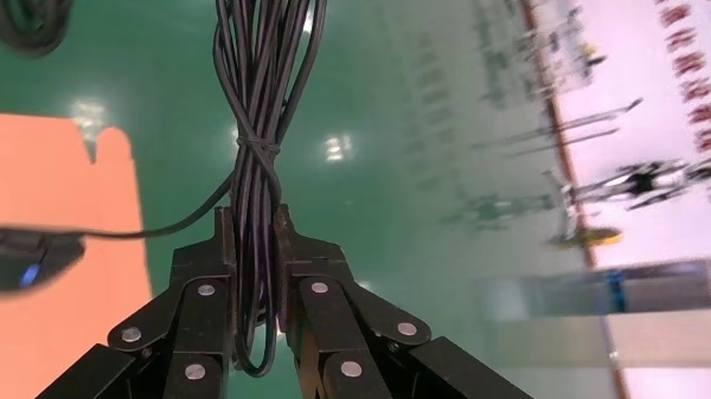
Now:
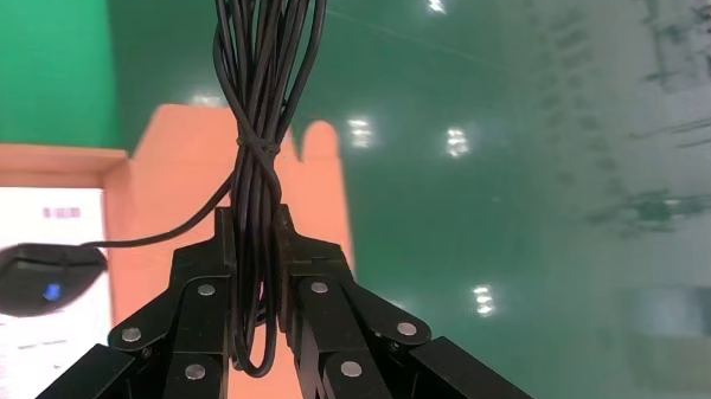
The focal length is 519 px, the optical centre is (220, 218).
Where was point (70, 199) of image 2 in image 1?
out of view
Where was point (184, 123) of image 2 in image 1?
out of view
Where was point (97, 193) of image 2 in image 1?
out of view
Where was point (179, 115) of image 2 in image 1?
out of view
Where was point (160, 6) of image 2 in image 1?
out of view
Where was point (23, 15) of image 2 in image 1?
out of view
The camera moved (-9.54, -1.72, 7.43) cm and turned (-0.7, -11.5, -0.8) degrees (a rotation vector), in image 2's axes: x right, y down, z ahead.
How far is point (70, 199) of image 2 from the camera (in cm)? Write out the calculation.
Same point in image 1: out of view, so can't triangulate
Estimated depth ≈ 42.1 cm
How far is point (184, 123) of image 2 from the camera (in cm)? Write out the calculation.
Same point in image 1: out of view, so can't triangulate
Estimated depth ≈ 42.6 cm
